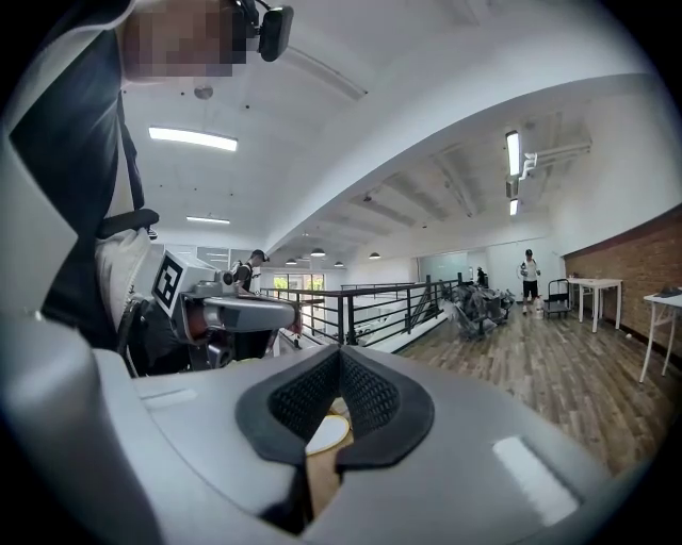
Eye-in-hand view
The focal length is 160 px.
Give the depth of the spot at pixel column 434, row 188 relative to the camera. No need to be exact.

The spot at pixel column 434, row 188 sits about 374 cm away.

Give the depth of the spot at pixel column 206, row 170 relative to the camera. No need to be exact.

The spot at pixel column 206, row 170 sits about 273 cm away.

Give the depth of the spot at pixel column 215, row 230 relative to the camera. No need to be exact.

The spot at pixel column 215, row 230 sits about 445 cm away.

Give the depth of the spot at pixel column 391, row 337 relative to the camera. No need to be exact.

The spot at pixel column 391, row 337 sits about 257 cm away.

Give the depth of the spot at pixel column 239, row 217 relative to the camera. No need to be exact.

The spot at pixel column 239, row 217 sits about 485 cm away.

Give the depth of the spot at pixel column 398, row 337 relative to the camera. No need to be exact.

The spot at pixel column 398, row 337 sits about 258 cm away.

